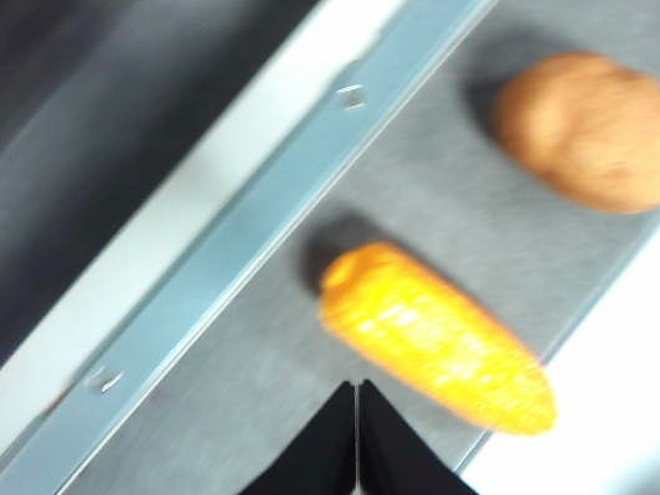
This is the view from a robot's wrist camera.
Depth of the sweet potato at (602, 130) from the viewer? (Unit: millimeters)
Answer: 213 mm
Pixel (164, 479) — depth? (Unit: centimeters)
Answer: 26 cm
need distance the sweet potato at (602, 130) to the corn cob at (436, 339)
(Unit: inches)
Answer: 4 in
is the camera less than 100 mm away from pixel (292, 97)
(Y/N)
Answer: N
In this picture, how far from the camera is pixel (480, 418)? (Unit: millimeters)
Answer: 240 mm
